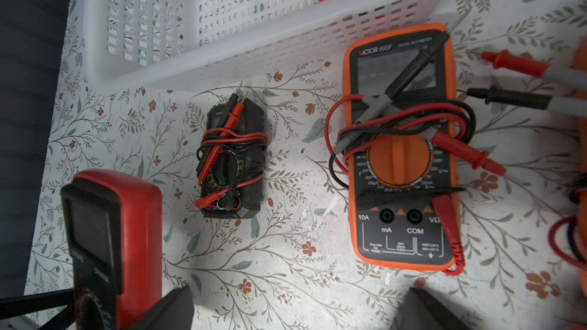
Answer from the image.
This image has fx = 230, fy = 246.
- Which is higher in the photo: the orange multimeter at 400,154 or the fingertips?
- The orange multimeter at 400,154
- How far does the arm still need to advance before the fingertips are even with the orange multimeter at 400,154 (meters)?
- Roughly 0.098 meters
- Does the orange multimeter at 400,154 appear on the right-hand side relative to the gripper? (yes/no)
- Yes
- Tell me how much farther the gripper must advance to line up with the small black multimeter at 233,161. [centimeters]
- Roughly 16.0 centimeters
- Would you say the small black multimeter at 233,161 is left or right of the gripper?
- Left
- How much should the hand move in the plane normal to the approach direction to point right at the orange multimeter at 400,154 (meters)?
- 0.073 meters right; 0.022 meters up
